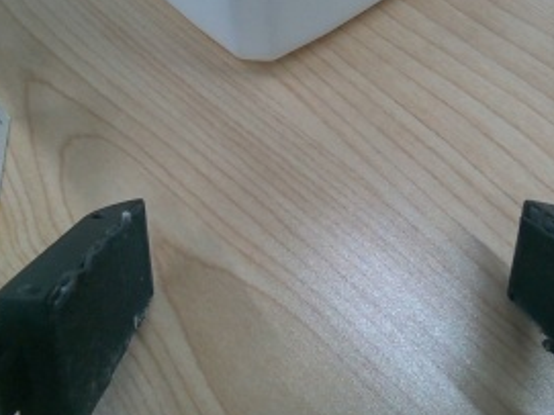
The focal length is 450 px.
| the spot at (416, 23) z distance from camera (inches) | 5.6 |
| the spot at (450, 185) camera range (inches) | 4.5 |
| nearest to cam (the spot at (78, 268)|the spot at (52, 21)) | spot at (78, 268) |
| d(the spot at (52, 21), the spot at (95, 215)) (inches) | 4.0 |
